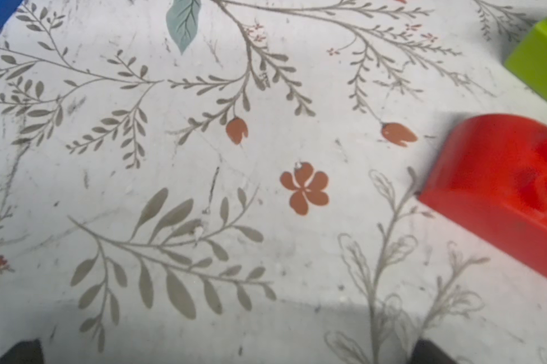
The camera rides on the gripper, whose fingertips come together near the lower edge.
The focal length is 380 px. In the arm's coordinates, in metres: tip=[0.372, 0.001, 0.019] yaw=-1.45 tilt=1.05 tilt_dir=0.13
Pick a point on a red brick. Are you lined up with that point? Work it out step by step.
Red brick: pixel (545, 205)
Where the gripper would land, going straight down: (221, 362)
Error right in the image ≈ 0.084 m
Error up in the image ≈ 0.030 m
Image right, in the arm's axes = (cos(yaw), sin(yaw)) = (cos(-1.45), sin(-1.45)) = (0.121, -0.993)
Image up, in the arm's axes = (-sin(yaw), cos(yaw)) = (0.993, 0.121)
Move = error right * image right + error up * image up = 0.084 * (0.121, -0.993) + 0.030 * (0.993, 0.121) = (0.040, -0.080) m
New position = tip + move = (0.372, 0.001) + (0.040, -0.080) = (0.412, -0.079) m
Length of the move = sqrt(0.040^2 + (-0.080)^2) = 0.089 m
Lined up (within 0.02 m)? 0.089 >= 0.02, so no
